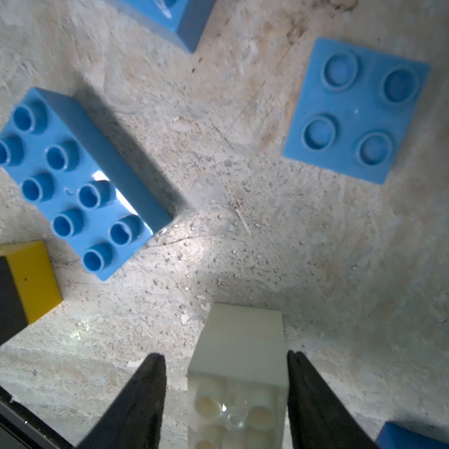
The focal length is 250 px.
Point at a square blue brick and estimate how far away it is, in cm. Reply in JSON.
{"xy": [362, 88], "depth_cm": 7.1}
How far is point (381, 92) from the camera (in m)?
0.071
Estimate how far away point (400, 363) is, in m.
0.112
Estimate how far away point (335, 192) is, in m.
0.096
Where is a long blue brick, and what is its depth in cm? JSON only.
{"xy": [175, 19], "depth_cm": 7.3}
